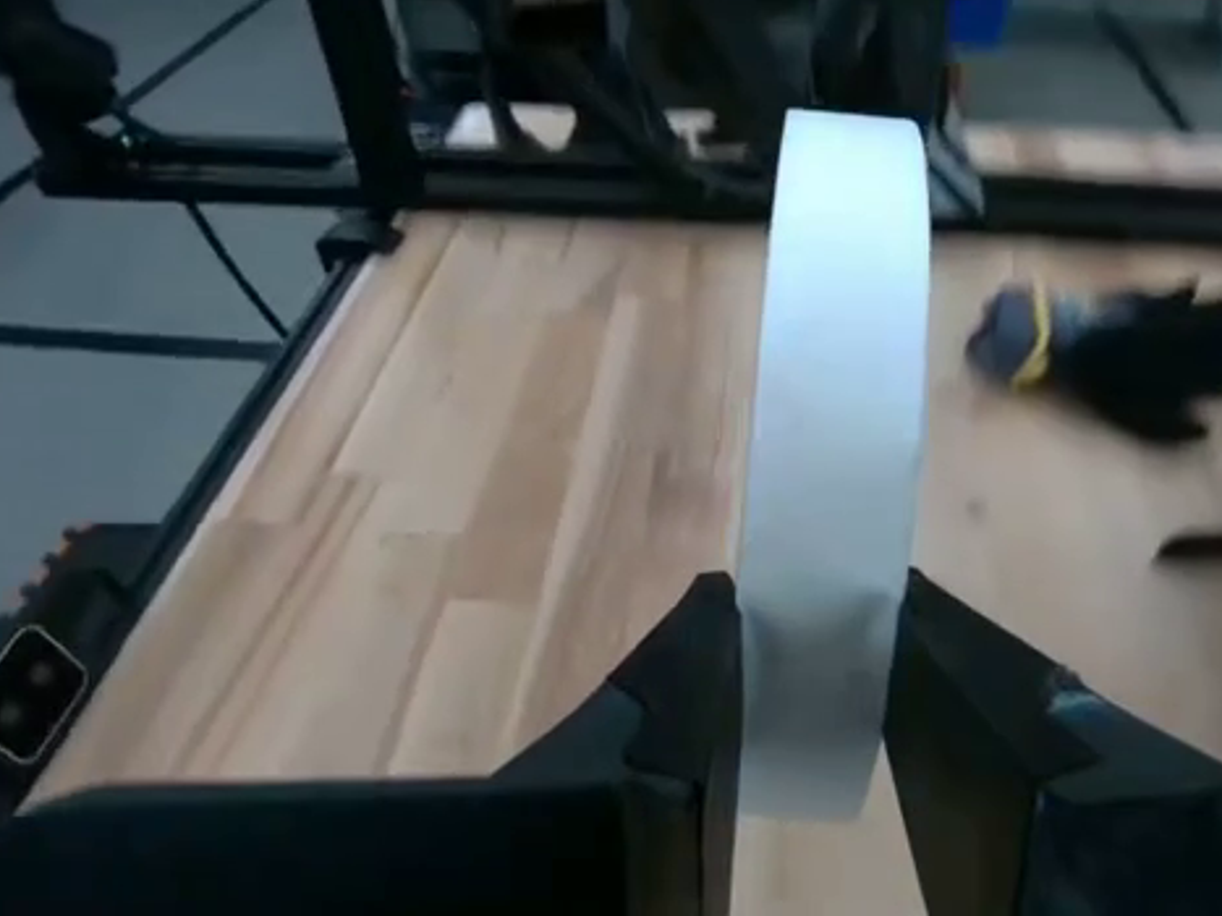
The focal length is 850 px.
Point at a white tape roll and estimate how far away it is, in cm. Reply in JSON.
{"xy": [843, 320], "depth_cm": 9.1}
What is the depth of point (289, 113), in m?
2.603
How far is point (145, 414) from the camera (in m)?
1.689
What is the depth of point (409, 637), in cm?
38.8
